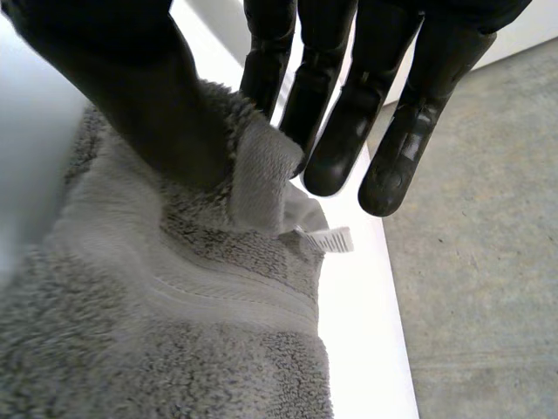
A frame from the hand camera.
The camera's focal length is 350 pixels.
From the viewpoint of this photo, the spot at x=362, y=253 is 54.2cm away.
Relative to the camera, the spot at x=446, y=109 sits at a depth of 64.6cm.
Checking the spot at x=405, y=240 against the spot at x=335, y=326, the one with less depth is the spot at x=335, y=326.
